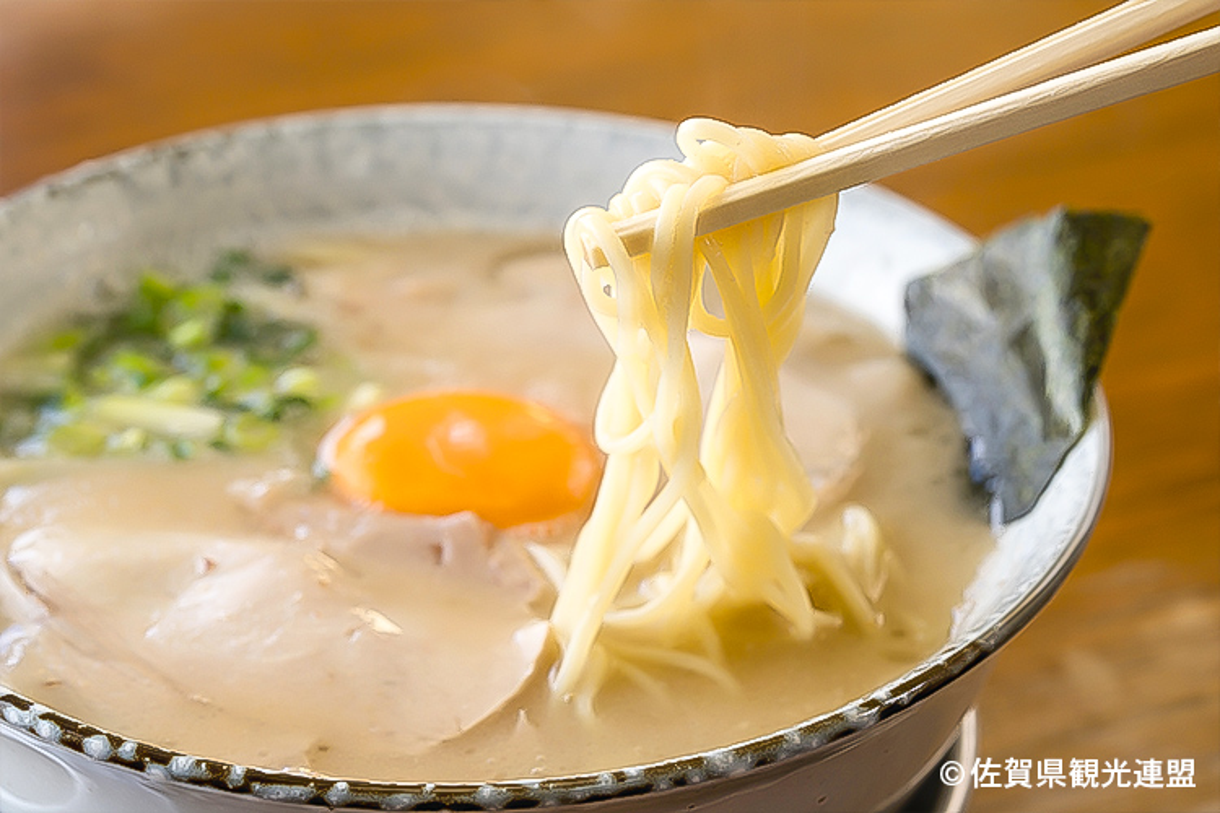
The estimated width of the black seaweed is 1.7 inches.
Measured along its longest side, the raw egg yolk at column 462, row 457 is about 1.7 inches.
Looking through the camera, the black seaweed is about 11.7 inches away.
